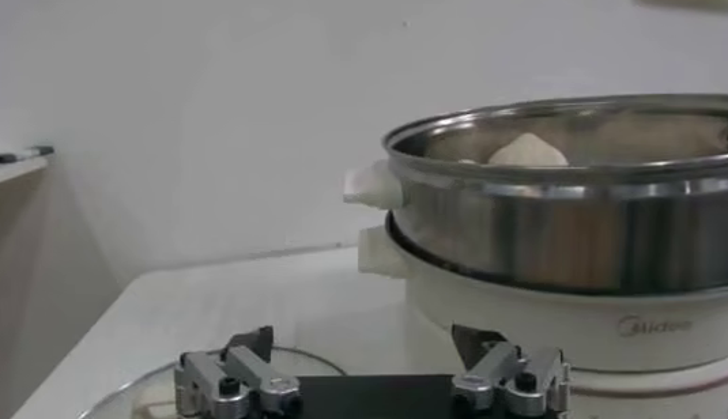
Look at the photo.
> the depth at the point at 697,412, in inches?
10.7
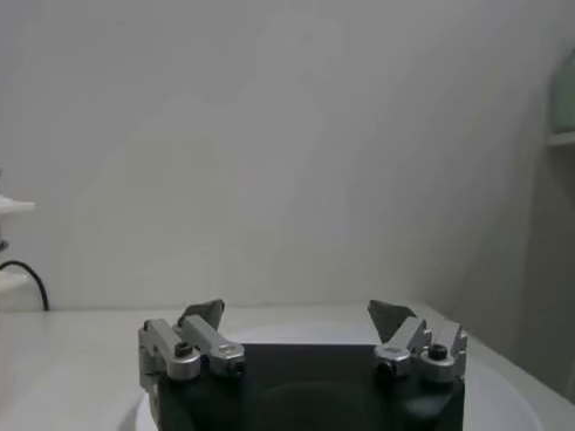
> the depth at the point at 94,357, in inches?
17.8
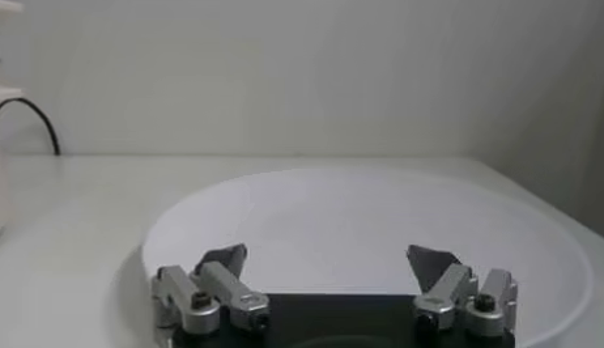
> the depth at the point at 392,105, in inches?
25.8
